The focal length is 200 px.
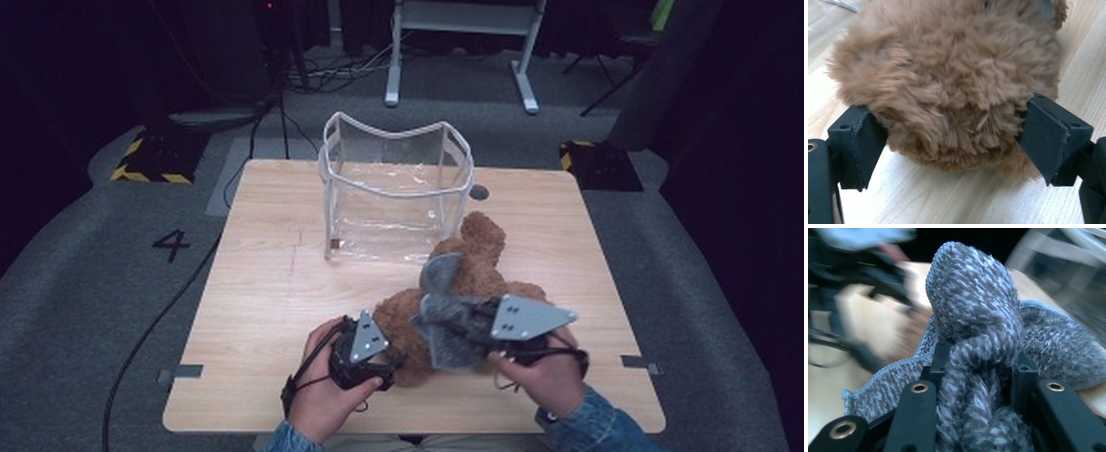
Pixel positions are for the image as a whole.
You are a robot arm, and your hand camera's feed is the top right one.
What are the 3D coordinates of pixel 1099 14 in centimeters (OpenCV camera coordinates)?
(17.9, -12.3, 27.0)

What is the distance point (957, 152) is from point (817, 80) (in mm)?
213

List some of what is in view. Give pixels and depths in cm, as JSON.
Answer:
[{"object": "bear", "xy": [947, 79], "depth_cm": 9.2}]

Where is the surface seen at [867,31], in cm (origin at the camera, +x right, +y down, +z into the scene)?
(-4.4, -4.0, 9.6)

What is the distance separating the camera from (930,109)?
9.1 centimetres

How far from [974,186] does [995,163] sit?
0.176ft

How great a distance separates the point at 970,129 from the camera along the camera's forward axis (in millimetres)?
96

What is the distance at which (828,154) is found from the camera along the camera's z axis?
2.62 inches

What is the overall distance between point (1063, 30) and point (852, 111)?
0.263 m

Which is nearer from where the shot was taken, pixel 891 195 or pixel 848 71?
pixel 848 71

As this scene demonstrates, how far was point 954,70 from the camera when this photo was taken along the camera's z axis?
92 mm

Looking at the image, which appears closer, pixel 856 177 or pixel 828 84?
pixel 856 177

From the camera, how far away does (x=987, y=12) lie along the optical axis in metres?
0.102

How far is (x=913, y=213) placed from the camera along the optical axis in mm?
147

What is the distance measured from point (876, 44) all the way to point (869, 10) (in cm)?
2.5

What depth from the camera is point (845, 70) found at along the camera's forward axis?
9.4 centimetres

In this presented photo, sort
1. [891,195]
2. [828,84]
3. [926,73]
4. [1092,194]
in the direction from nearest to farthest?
[1092,194]
[926,73]
[891,195]
[828,84]

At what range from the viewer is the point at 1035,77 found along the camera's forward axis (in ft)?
0.335
